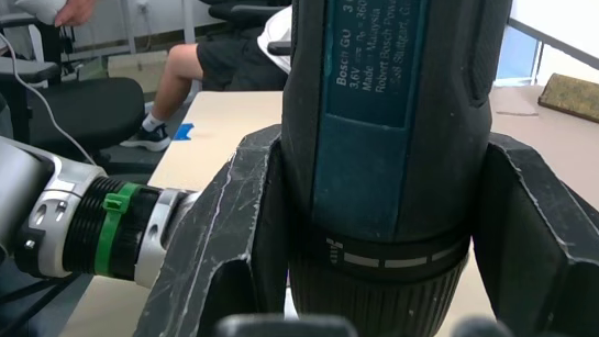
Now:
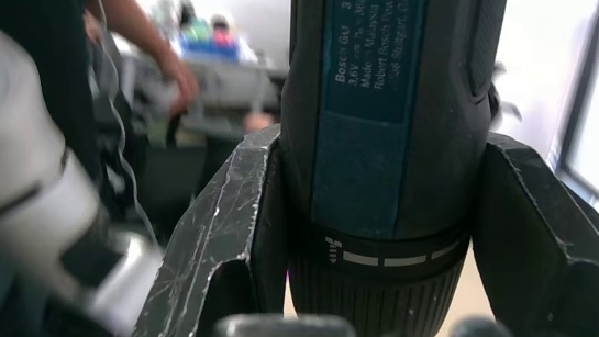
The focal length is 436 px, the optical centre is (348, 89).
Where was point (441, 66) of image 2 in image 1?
on the gripper
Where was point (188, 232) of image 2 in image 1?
on the gripper
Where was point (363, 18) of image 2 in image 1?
moved
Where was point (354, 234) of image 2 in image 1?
on the gripper
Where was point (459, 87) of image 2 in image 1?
on the gripper
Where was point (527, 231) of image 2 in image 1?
on the gripper
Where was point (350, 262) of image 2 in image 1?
on the gripper
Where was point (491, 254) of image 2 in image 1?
on the gripper
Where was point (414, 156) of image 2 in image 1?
on the gripper
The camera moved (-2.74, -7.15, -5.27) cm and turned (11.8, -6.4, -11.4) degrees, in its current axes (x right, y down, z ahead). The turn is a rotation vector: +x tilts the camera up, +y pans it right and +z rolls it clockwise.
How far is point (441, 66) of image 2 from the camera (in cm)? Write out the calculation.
Match in image 1: it moves with the camera, so can't triangulate
Depth ≈ 6.2 cm
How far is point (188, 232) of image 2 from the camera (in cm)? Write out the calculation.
Match in image 1: it moves with the camera, so can't triangulate
Depth ≈ 6.1 cm
